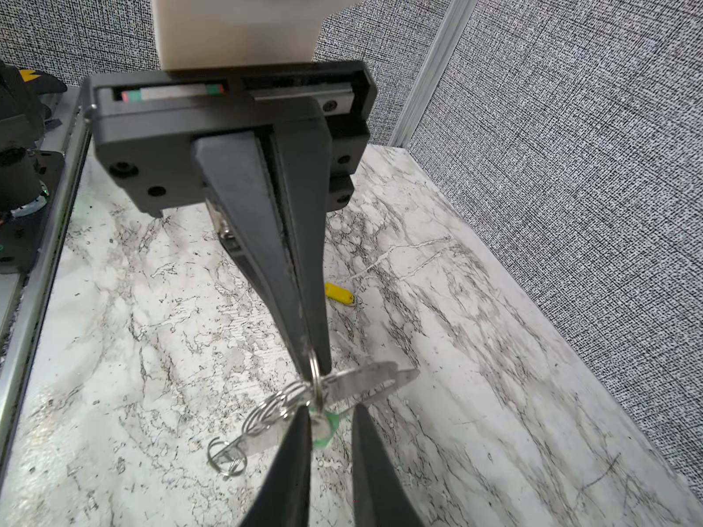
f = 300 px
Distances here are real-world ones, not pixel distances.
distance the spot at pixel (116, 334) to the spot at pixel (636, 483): 0.629 m
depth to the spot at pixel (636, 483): 0.401 m
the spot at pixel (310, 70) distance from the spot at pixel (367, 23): 0.696 m
